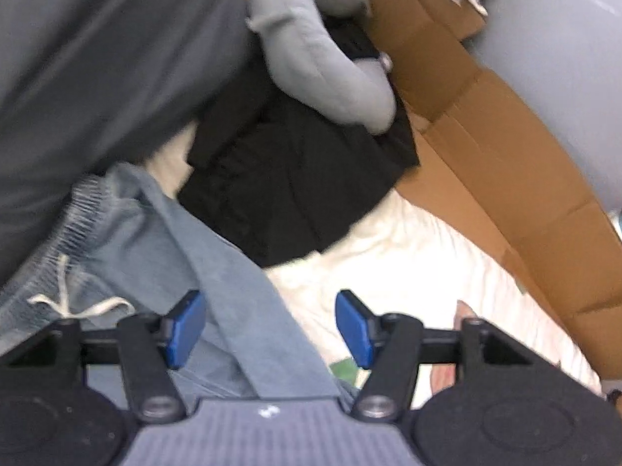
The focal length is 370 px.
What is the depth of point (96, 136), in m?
0.407
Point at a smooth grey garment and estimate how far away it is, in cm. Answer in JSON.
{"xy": [61, 10], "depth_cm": 26.6}
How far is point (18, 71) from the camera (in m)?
0.272
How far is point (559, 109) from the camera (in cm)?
45.7
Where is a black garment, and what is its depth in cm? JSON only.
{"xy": [282, 181], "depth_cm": 45.3}
